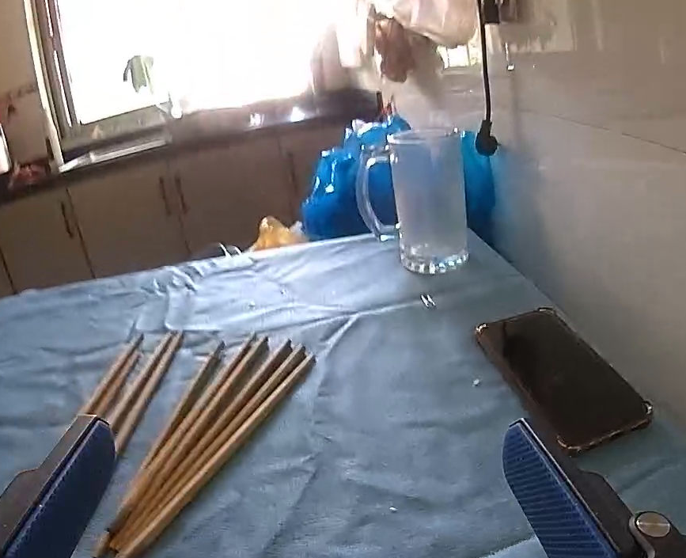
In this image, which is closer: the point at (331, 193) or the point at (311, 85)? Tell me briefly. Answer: The closer one is the point at (331, 193).
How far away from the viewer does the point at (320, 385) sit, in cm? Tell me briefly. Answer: The point at (320, 385) sits about 37.6 cm away.
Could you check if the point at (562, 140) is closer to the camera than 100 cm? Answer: Yes
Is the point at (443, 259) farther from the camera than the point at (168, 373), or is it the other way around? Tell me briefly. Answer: The point at (443, 259) lies farther out.
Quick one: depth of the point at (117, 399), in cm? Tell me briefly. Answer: 38.0 cm.
